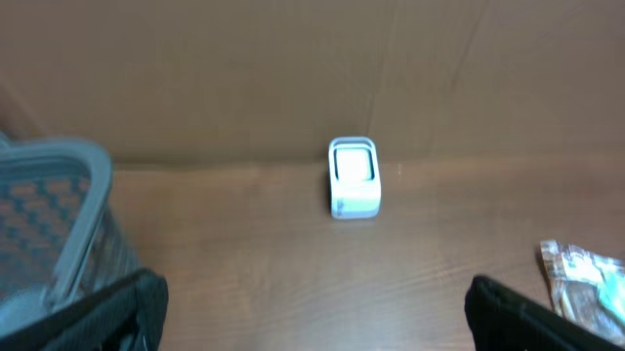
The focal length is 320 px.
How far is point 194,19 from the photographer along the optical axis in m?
0.475

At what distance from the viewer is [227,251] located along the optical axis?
1.815 ft

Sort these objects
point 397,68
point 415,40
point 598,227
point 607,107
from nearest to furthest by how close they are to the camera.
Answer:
point 415,40 < point 397,68 < point 598,227 < point 607,107

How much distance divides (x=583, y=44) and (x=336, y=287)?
0.590 metres

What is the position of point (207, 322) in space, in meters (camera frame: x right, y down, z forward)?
(-0.159, 0.219, 0.473)

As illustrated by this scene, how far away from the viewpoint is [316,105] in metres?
0.601

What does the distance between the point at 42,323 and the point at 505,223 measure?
2.245 feet

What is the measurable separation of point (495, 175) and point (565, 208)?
0.457 feet

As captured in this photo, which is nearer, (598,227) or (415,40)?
(415,40)

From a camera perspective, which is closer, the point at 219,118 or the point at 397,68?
the point at 397,68

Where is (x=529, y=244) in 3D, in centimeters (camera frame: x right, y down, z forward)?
(39.3, 12.3, 57.1)

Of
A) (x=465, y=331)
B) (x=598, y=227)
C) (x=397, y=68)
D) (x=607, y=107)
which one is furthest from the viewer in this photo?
(x=607, y=107)

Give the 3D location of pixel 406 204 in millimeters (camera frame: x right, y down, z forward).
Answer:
(184, 55, 627)

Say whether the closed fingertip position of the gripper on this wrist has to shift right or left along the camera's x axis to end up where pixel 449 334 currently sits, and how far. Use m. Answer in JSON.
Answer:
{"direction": "right", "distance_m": 0.203}

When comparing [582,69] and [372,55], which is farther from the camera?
[582,69]

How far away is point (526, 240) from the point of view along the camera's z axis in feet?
1.895

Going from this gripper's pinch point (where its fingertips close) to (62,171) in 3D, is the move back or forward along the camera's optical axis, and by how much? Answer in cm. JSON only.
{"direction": "forward", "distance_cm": 23.1}

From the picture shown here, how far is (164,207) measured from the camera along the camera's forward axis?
2.008ft

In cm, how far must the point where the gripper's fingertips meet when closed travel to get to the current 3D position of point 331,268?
45.7

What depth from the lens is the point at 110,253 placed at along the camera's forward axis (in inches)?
12.69

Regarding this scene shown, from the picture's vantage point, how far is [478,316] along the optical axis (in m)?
0.089

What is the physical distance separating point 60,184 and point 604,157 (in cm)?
102.7

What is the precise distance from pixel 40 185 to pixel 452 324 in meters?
0.568

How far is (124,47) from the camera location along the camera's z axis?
0.505m

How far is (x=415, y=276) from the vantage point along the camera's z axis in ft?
1.731

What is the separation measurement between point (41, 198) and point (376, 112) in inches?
20.76

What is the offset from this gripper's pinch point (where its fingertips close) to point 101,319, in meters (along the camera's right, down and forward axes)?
(-0.046, -0.002, -0.025)
